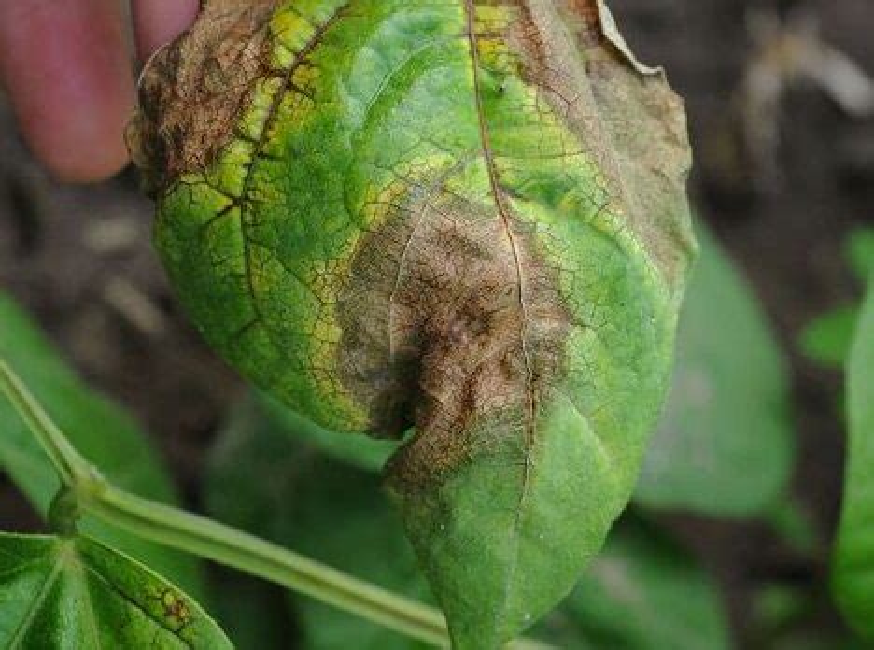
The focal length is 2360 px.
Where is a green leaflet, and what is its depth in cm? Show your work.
Location: (721, 402)
Edges: (714, 238), (718, 514)
Apparent span = sqrt((718 - 714)^2 + (514 - 238)^2) = 276 px
Physical span ≈ 4.7 cm
Depth = focal length * physical span / apparent span = 2360 * 4.7 / 276 = 40.2 cm
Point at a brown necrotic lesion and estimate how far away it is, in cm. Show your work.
Location: (451, 327)
Edges: (432, 473), (465, 200)
Apparent span = sqrt((465 - 432)^2 + (473 - 200)^2) = 275 px
Physical span ≈ 3.0 cm
Depth = focal length * physical span / apparent span = 2360 * 3.0 / 275 = 25.7 cm
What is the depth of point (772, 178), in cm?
49.7
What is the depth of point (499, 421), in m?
0.259
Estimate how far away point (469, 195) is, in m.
0.258
